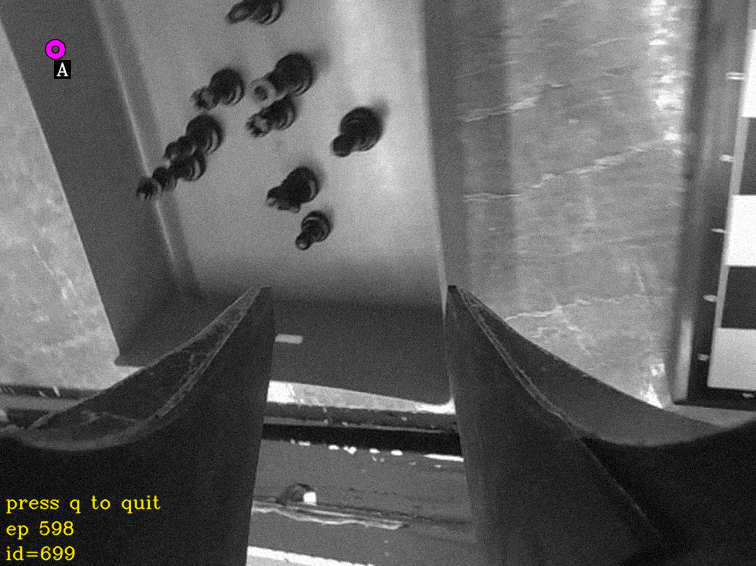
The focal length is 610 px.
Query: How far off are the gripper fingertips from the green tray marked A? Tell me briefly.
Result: The fingertips are 21.7 cm from the green tray marked A.
